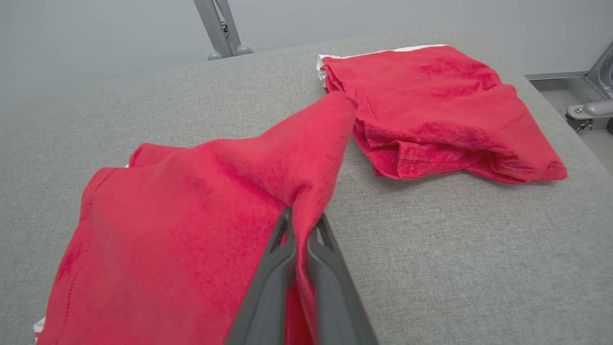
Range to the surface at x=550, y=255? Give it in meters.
0.162
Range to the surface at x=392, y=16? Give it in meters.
0.601
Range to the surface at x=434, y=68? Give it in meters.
0.247
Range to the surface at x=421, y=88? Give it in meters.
0.220
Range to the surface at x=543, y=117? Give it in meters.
0.242
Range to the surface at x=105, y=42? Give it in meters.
0.591
